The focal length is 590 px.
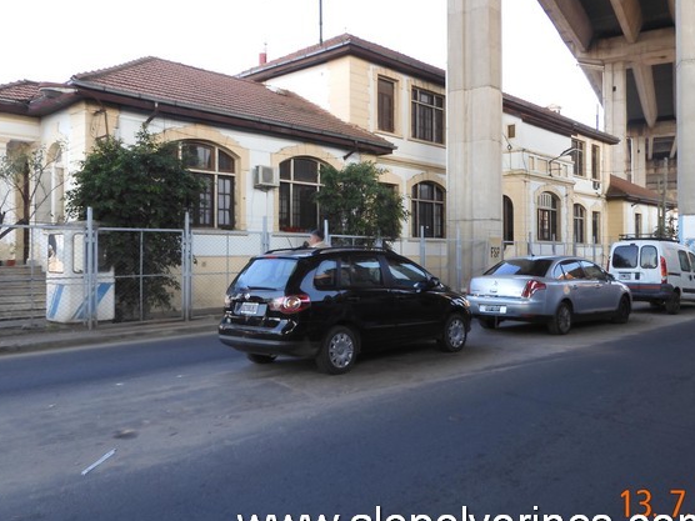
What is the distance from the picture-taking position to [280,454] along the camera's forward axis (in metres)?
4.77

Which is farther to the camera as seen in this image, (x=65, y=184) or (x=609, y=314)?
(x=65, y=184)

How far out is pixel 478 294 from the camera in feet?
38.0

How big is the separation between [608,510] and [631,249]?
44.8 ft

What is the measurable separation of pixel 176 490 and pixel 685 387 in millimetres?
5894

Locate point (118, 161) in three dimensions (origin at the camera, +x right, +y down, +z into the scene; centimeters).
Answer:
(-498, -215, 1287)

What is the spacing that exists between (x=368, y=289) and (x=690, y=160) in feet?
57.9

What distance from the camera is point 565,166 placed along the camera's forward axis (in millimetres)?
32218

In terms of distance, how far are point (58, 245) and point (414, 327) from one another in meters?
9.44

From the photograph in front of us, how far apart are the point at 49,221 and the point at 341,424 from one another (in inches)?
580

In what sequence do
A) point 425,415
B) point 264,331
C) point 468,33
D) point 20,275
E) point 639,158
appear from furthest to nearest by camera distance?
point 639,158, point 468,33, point 20,275, point 264,331, point 425,415

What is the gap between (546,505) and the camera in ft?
12.5

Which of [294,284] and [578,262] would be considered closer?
[294,284]

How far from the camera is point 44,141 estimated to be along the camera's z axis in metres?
17.1

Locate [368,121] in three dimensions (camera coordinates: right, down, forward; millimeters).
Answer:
(803, -5380, 22610)

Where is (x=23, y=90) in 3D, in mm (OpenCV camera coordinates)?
(-9649, -5068, 17662)

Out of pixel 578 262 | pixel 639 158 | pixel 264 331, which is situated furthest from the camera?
pixel 639 158

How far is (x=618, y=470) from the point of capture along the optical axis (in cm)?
434

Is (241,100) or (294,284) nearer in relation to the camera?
(294,284)

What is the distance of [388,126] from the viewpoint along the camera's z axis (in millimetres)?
23693

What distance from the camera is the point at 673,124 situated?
220 feet

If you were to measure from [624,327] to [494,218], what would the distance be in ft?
34.3

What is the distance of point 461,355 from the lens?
9.01 meters
